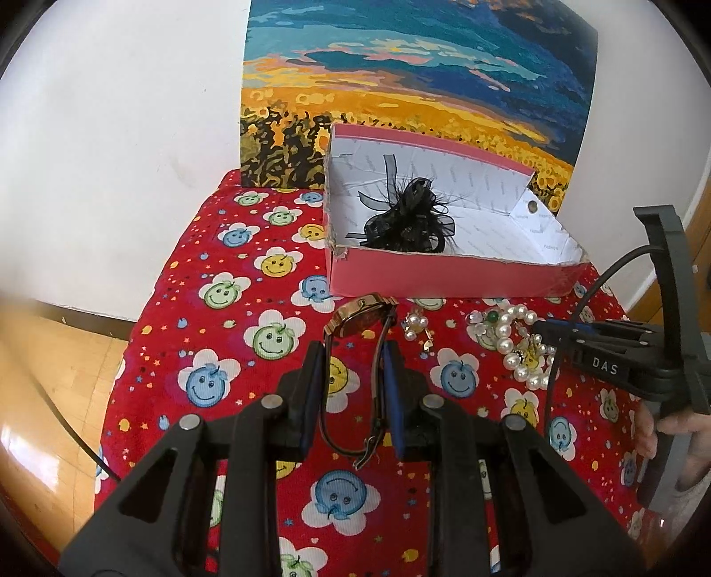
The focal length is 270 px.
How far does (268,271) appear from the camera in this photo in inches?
8.39

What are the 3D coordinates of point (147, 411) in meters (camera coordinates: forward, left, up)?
(0.119, 0.124, -0.079)

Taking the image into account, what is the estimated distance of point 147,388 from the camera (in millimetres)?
128

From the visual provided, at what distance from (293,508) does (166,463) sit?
0.292ft

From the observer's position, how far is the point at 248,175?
307mm

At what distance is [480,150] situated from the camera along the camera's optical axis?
0.275 m

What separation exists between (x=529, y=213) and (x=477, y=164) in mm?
108

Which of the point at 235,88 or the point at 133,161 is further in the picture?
the point at 133,161

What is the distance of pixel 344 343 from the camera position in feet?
0.580

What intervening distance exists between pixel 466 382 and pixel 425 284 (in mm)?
78

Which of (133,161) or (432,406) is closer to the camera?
(432,406)

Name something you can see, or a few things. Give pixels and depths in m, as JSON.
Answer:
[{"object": "smiley cloth", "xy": [221, 333], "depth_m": 0.167}, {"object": "gold wristwatch", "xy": [362, 313], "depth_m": 0.124}, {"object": "sunflower painting", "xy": [400, 89], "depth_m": 0.252}]

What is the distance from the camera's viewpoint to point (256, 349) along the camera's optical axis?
0.164 meters

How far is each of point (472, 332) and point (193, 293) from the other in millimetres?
218

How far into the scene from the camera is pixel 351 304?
0.124m

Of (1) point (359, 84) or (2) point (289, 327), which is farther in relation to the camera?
(1) point (359, 84)

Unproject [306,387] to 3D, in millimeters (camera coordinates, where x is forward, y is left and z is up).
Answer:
(82, 14, -33)

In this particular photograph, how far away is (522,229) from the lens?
1.075ft
